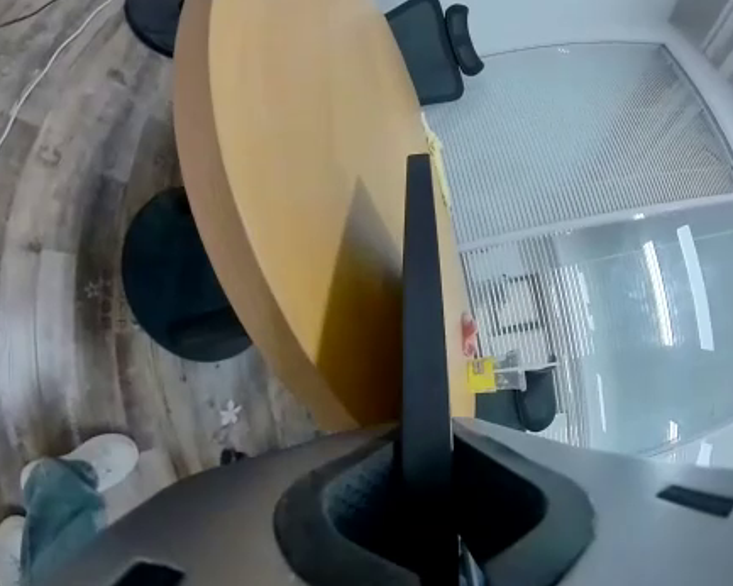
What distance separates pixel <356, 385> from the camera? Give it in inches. 4.7 in.
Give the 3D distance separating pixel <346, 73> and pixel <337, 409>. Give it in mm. 243 mm.
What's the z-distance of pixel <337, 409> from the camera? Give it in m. 0.109 m.
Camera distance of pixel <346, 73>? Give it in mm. 178 mm.
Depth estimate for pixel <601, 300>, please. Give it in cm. 76.3 cm.
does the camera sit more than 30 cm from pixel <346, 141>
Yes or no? No.
